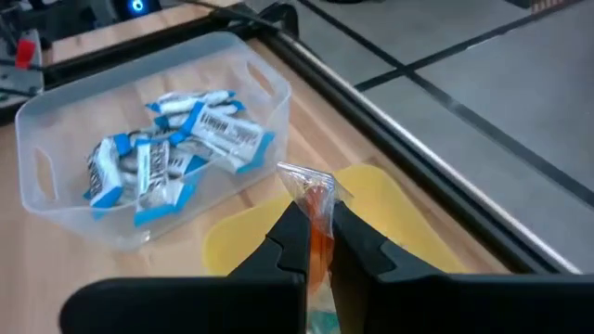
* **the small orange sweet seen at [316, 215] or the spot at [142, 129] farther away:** the spot at [142, 129]
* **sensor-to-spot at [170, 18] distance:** 51.6 cm
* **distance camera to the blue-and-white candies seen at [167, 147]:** 28.5 cm
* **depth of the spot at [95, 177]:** 26.1 cm
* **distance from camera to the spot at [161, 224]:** 25.4 cm
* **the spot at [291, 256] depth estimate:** 6.6 cm
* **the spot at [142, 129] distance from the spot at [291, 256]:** 29.7 cm
